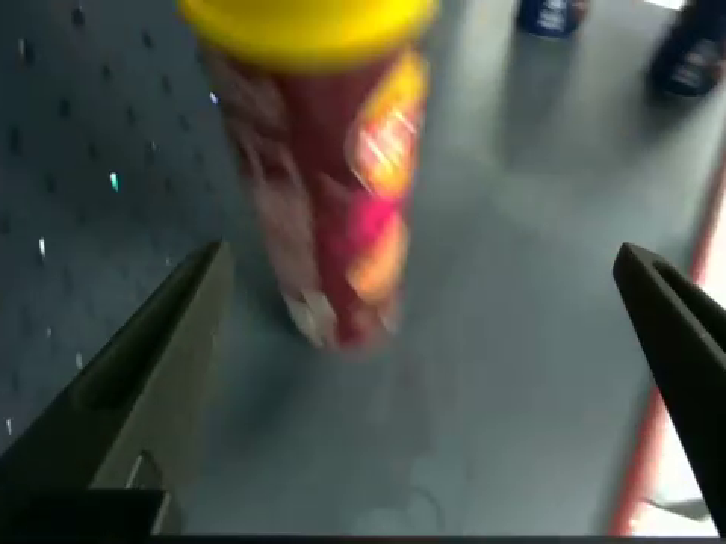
So how far away from us is the spot at (383, 115) in this picture? -> 15.3cm.
Do you think the spot at (374, 204) or the spot at (457, 355) is closer to the camera? -> The spot at (374, 204).
Looking at this photo, would you say the spot at (250, 130) is nearer to the camera than the spot at (684, 201)? -> Yes.
Where along the depth axis is the spot at (466, 61), counting from the camera? -> 43.0cm.
Camera distance of the spot at (217, 387)? -> 28.2cm.
How far is the spot at (374, 204) from the spot at (684, 201)? -> 26.1cm.
